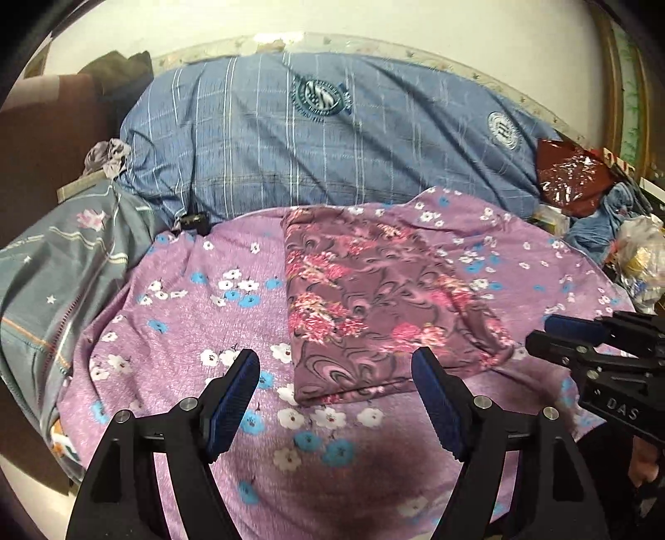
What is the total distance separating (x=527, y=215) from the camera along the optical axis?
61.3 centimetres

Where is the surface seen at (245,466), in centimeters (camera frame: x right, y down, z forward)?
(-6.5, 13.4, 14.7)

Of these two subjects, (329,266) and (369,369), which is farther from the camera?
(329,266)

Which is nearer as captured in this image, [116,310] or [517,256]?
[116,310]

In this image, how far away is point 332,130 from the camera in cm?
49.9

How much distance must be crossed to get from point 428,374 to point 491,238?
461 mm

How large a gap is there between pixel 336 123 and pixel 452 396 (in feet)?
1.877

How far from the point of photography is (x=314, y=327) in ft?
0.726

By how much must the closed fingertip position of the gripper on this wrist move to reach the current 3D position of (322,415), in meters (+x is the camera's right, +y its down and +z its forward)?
(-0.009, 0.070, 0.056)

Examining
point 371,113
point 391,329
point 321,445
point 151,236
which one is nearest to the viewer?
point 321,445

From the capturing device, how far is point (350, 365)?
201mm

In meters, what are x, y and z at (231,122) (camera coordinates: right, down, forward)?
(-0.225, -0.351, 0.456)

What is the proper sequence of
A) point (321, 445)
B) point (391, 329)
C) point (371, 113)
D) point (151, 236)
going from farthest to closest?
1. point (371, 113)
2. point (151, 236)
3. point (391, 329)
4. point (321, 445)

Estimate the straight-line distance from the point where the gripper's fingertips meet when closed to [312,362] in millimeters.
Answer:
76

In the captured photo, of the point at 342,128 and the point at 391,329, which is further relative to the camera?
the point at 342,128

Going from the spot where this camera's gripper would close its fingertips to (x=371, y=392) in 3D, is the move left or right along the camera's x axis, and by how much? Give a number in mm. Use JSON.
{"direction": "right", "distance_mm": 30}

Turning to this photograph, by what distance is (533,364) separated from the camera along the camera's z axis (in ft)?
0.713

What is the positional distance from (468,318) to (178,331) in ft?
0.991

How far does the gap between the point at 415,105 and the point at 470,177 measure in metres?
0.226

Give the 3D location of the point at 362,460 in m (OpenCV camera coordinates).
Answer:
(0.020, 0.131, 0.159)

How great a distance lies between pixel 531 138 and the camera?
54.4 cm

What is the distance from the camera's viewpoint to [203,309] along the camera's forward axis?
0.264 metres

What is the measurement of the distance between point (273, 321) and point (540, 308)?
0.363 meters

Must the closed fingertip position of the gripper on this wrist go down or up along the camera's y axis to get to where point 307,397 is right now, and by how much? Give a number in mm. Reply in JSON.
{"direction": "down", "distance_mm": 54}

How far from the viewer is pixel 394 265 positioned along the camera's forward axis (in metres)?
0.288

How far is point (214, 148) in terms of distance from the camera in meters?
0.464

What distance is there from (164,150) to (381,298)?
1.828ft
